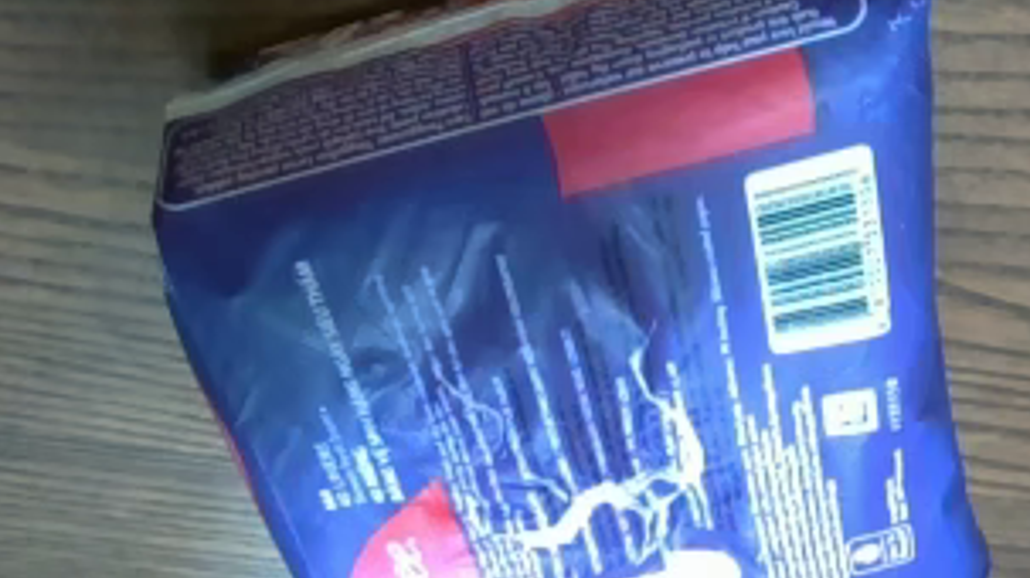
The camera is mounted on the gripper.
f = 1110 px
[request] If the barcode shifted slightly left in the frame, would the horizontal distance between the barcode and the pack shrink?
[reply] yes
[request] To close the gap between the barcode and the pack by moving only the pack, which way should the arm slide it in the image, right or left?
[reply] right
